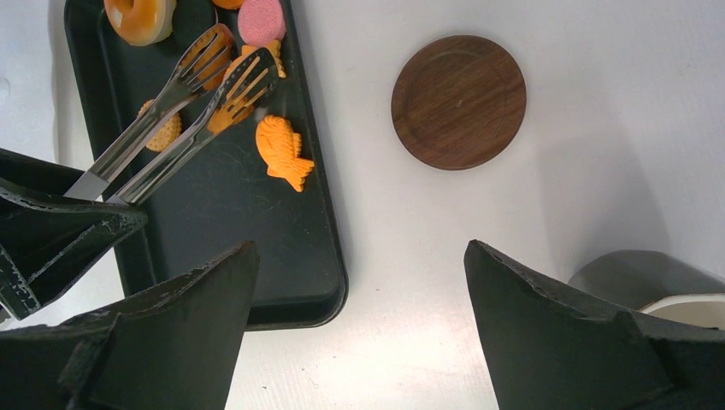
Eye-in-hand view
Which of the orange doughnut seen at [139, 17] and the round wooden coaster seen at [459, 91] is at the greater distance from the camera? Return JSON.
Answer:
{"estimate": "orange doughnut"}
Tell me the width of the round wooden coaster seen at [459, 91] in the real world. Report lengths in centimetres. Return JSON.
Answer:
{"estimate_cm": 8.7}
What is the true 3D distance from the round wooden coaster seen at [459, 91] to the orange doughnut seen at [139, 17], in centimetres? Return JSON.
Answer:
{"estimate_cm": 27.3}
